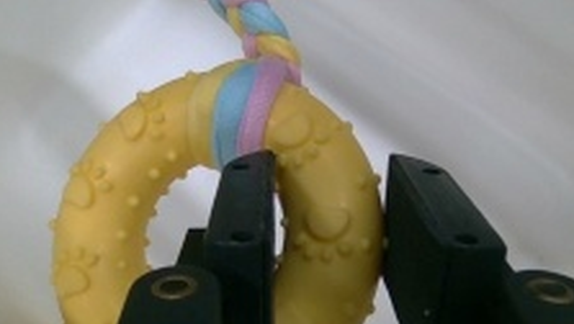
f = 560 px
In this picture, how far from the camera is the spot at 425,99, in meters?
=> It's 0.26 meters away.
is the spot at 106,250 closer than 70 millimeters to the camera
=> No.
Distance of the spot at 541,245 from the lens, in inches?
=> 9 inches, roughly.
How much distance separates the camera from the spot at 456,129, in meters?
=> 0.25 meters from the camera.
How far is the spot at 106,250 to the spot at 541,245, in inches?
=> roughly 8 inches
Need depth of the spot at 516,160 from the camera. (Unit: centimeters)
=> Somewhere near 24 centimeters.
